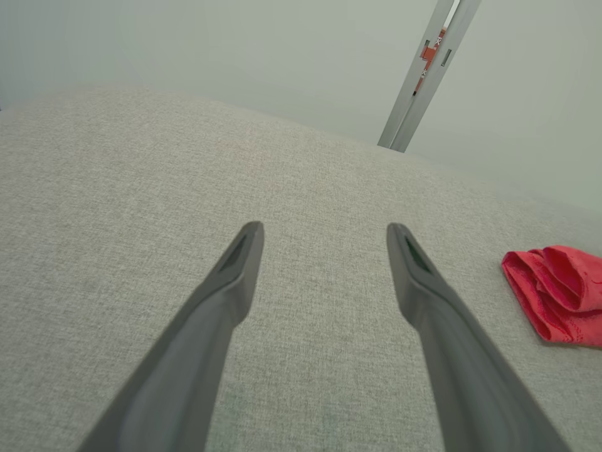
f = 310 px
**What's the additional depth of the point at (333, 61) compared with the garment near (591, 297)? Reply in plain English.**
The point at (333, 61) is farther from the camera than the garment near (591, 297) by 44.1 centimetres.

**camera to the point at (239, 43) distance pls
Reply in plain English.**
From the viewpoint of this photo, the point at (239, 43) is 65.0 centimetres away.

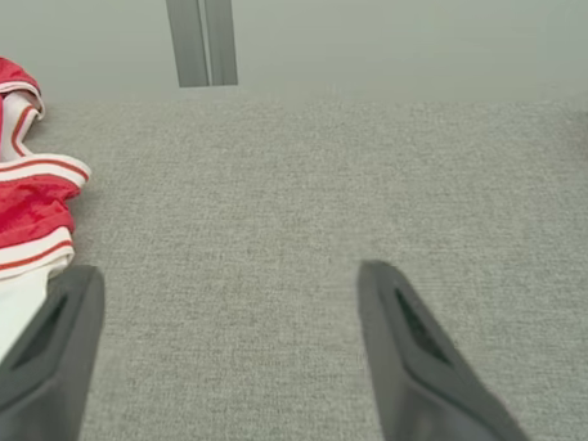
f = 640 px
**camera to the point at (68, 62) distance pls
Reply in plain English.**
From the viewpoint of this photo, the point at (68, 62) is 78.8 centimetres away.

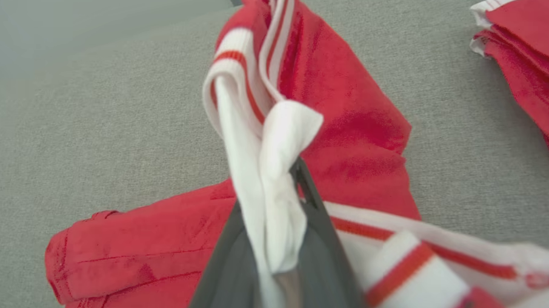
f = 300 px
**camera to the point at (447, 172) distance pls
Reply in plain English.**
From the viewpoint of this photo, the point at (447, 172) is 20.8 centimetres away.

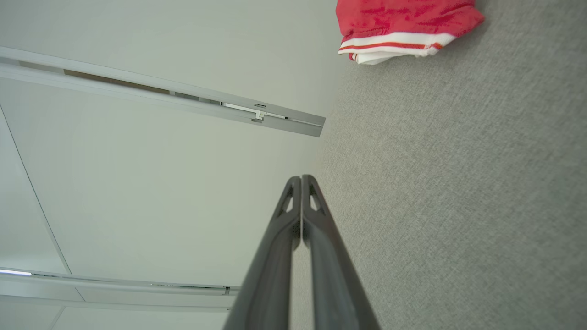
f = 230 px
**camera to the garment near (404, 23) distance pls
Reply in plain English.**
From the viewpoint of this photo, the garment near (404, 23) is 17.9 centimetres away.

